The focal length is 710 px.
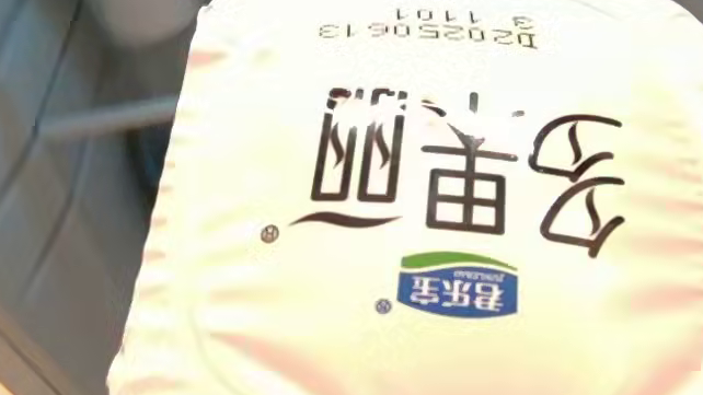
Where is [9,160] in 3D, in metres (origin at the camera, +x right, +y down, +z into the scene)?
(-0.156, -0.017, 0.326)

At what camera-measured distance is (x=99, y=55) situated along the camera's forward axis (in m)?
0.390

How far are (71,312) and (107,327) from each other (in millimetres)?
38

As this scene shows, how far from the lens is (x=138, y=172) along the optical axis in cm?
45.4

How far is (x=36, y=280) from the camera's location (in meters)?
0.337

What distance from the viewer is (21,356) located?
1.079 ft

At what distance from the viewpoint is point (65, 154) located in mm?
375

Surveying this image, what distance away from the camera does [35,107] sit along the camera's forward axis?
0.349 metres

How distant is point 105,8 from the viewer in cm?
36.7

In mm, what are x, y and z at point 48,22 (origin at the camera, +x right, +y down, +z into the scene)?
(-157, -91, 370)

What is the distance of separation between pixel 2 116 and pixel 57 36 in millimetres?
71

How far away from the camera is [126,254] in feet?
1.420

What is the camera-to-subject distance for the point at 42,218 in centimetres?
34.8

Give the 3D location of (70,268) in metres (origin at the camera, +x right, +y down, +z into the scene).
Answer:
(-0.146, 0.037, 0.369)
